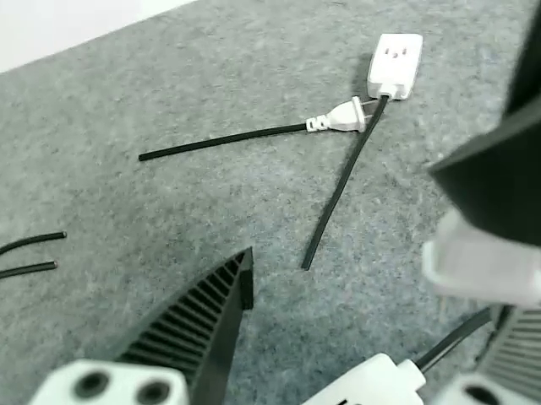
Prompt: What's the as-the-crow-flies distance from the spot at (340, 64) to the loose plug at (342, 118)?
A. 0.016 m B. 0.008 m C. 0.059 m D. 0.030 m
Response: C

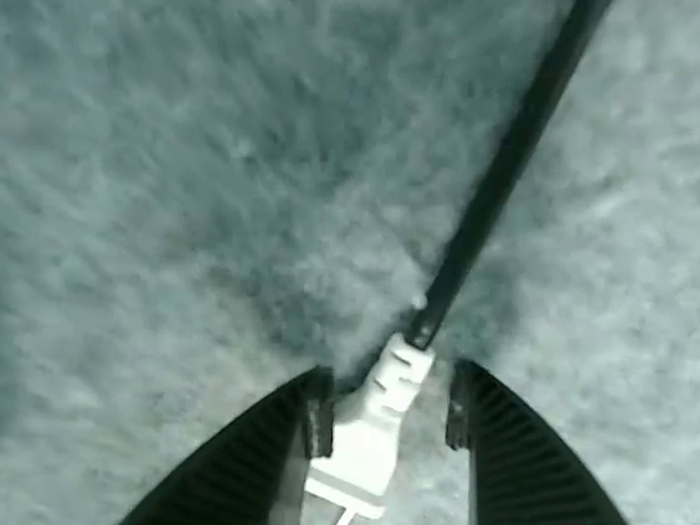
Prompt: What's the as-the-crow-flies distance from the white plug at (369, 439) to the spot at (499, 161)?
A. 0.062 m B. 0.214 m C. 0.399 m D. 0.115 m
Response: A

